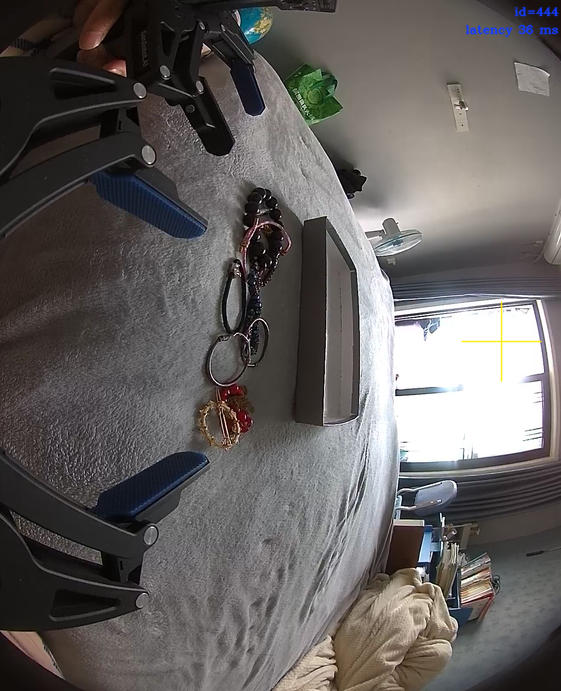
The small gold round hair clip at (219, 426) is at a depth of twenty centimetres.
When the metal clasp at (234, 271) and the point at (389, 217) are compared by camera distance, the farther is the point at (389, 217).
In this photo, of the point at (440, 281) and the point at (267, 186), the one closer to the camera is the point at (267, 186).
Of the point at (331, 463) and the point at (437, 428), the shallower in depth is the point at (331, 463).
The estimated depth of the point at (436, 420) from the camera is two hundred thirty-seven centimetres.
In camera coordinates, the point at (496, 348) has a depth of two hundred twenty-four centimetres.
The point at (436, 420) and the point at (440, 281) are one hundred forty-six centimetres apart.
